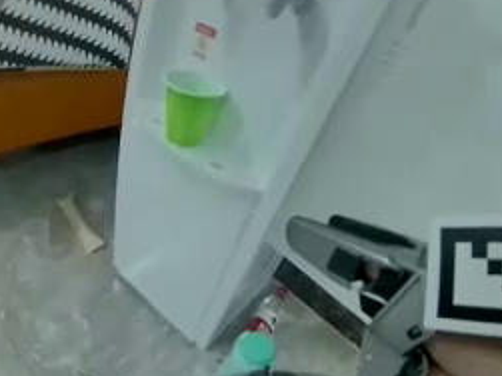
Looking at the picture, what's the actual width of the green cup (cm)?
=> 6.5 centimeters
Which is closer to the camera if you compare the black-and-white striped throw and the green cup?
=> The green cup
